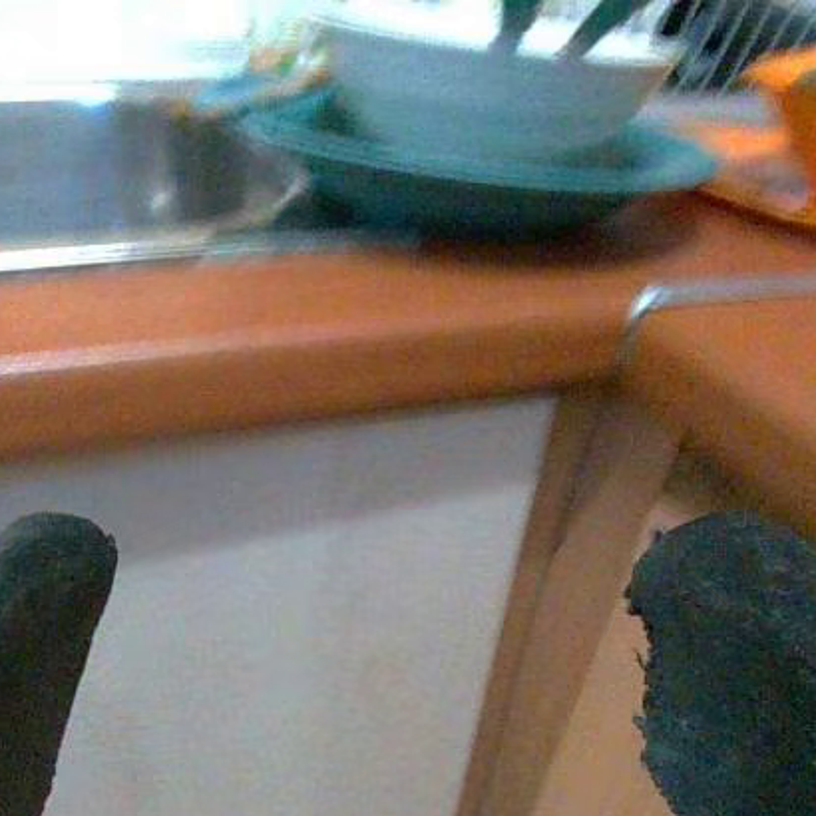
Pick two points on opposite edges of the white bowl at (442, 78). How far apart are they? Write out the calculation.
Actual span ≈ 13.3 cm
Edges: (332, 67), (642, 100)
Span in the image = sqrt((642 - 332)^2 + (100 - 67)^2) = 312 px
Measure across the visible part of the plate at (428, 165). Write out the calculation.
Actual span ≈ 14.9 cm
Edges: (288, 152), (670, 190)
Span in the image = sqrt((670 - 288)^2 + (190 - 152)^2) = 384 px
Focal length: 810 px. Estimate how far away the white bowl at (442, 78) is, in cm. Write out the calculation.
Distance = focal length * actual span / span in the image = 810 * 13.3 / 312 = 34.5 cm
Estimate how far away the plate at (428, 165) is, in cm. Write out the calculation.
Distance = focal length * actual span / span in the image = 810 * 14.9 / 384 = 31.4 cm
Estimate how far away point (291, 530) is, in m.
0.34
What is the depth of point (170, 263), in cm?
31.3
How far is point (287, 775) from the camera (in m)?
0.44
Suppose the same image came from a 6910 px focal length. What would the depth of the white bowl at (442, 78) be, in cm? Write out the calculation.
Distance = focal length * actual span / span in the image = 6910 * 13.3 / 312 = 294.6 cm
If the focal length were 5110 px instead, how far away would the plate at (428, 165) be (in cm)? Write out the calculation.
Distance = focal length * actual span / span in the image = 5110 * 14.9 / 384 = 198.3 cm
